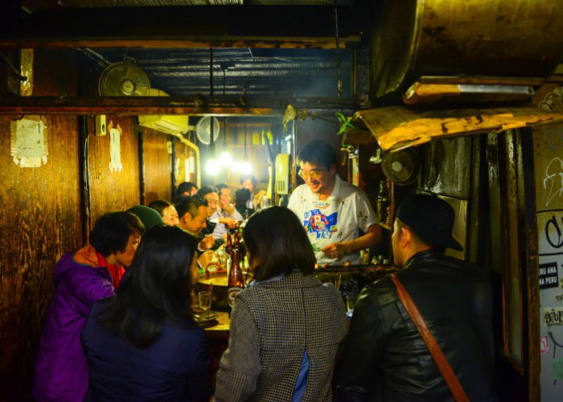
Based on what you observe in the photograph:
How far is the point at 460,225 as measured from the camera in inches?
159

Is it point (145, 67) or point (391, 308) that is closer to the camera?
point (391, 308)

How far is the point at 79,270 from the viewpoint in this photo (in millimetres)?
3160

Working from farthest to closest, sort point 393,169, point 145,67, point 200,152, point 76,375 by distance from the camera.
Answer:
1. point 200,152
2. point 145,67
3. point 393,169
4. point 76,375

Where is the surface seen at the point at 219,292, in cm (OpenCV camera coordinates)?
(-66, 96, 409)

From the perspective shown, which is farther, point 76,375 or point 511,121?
point 76,375

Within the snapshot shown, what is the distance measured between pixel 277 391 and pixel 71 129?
526cm

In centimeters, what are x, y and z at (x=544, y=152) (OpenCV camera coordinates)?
(198, -37, 292)

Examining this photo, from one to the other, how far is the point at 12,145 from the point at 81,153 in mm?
1609

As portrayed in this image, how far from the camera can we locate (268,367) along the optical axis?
2143mm

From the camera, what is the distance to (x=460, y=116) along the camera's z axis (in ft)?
8.24

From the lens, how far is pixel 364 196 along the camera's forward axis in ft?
16.5

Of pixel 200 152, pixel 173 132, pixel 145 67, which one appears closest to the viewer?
pixel 145 67

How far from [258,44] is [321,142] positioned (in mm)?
1739

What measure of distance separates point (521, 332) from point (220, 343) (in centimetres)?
249

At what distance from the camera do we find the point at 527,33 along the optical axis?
2424 millimetres

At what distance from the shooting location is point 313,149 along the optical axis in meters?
4.95

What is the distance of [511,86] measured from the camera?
2.61m

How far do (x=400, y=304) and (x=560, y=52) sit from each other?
6.34ft

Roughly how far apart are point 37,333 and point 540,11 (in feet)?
19.5

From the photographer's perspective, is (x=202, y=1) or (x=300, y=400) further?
(x=202, y=1)

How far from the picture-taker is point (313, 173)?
490 cm

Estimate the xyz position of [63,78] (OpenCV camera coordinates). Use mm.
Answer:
(-3211, -1803, 5691)
